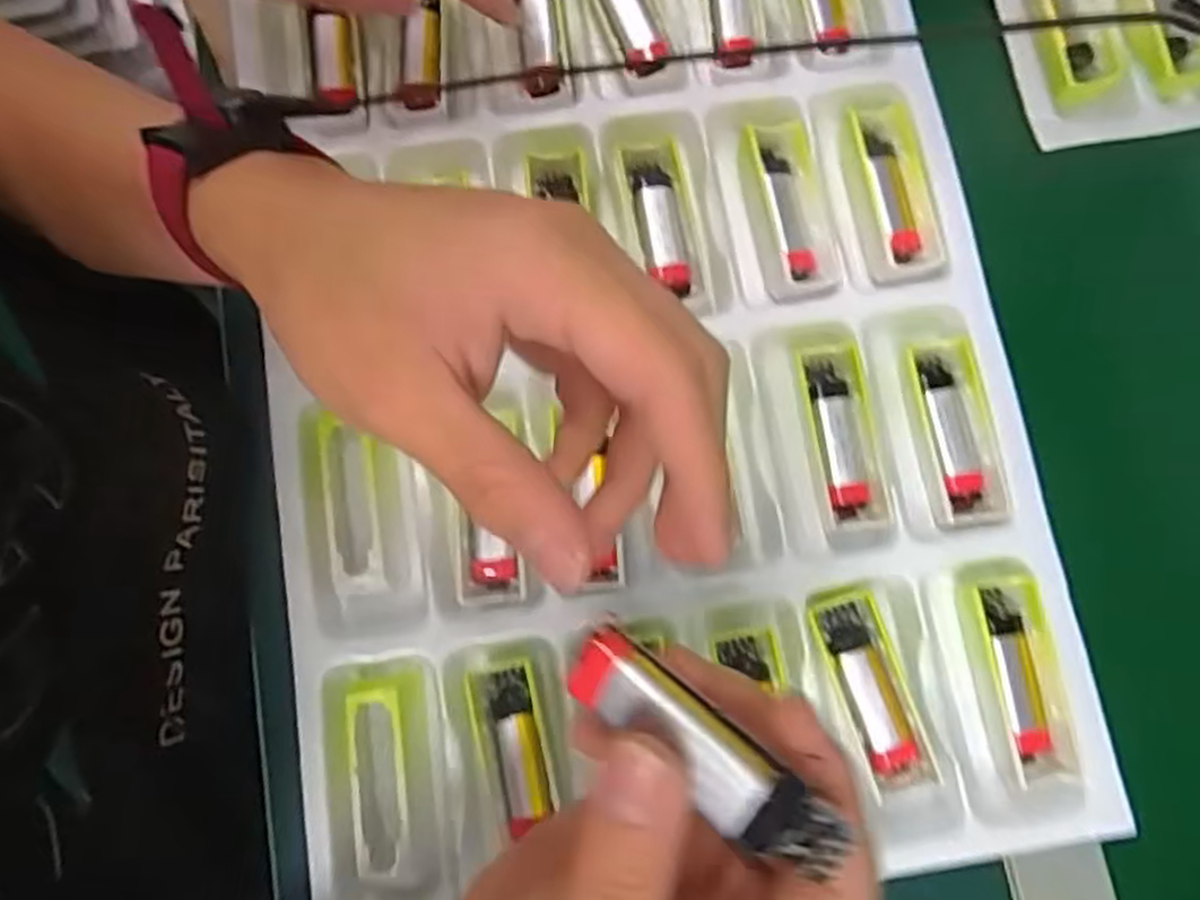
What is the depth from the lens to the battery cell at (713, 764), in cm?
17.2
